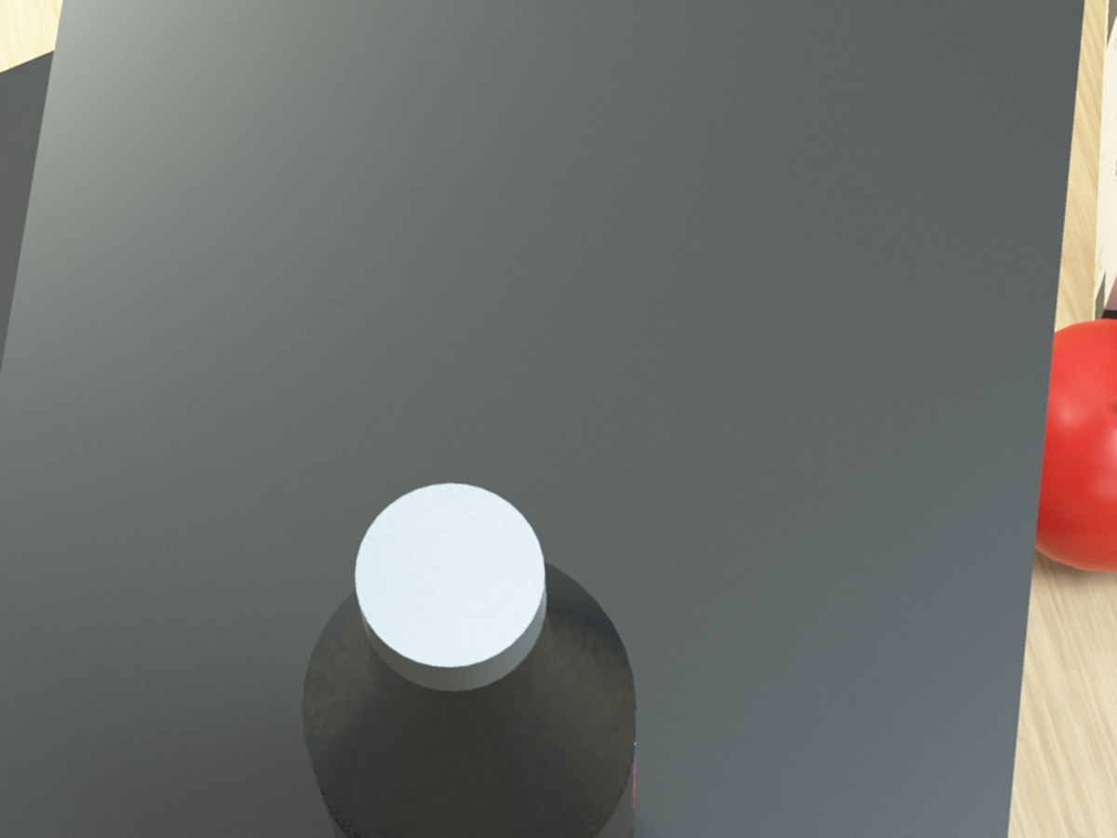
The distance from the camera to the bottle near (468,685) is 687 mm.
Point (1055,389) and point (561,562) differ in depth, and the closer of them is point (561,562).
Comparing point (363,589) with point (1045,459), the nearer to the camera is point (363,589).
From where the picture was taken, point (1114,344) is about 1324 mm away.
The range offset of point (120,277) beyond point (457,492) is 255 mm.
